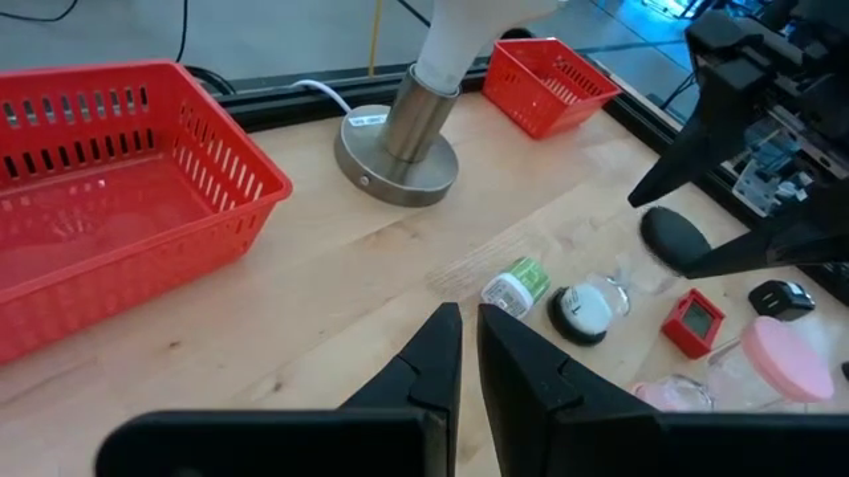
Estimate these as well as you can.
Q1. to avoid bumping into the red tray located at (x=142, y=187), should the gripper go left or right?
A1. right

Q2. Horizontally, is the red clock on the left of the gripper? Return a boolean.
A2. false

Q3. For the red tray located at (x=142, y=187) to reach the red clock, which vertical direction in the image does it need to move?
A3. down

